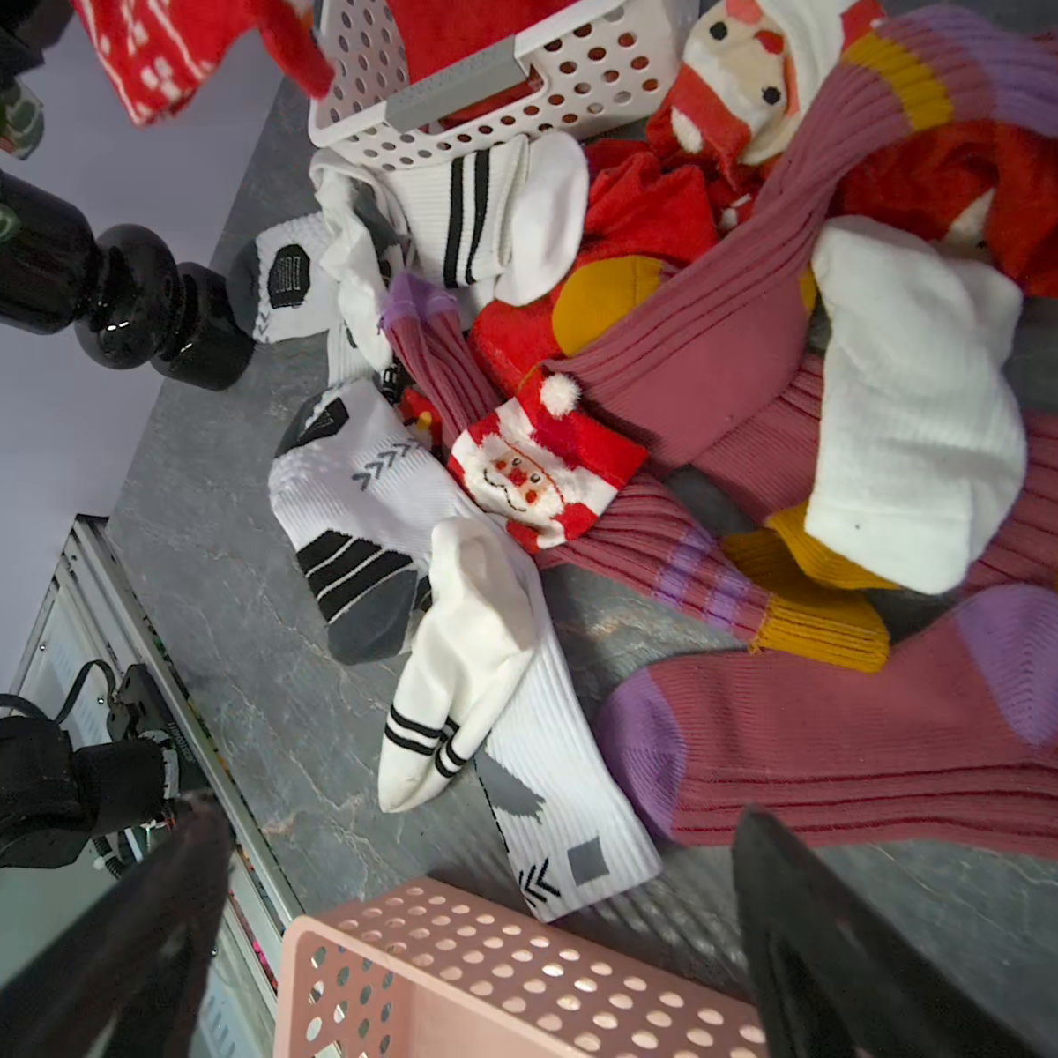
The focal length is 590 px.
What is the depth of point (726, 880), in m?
0.248
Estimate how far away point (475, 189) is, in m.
0.345
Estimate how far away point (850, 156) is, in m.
0.179
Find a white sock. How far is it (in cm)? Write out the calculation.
Location: (924, 446)
Endpoints: (912, 588), (923, 241)
Size in the image = √((923 - 912)² + (588 - 241)²) = 347 px
Real size ≈ 11.0 cm
Distance = focal length · real size / size in the image = 590 · 11.0 / 347 = 18.7 cm
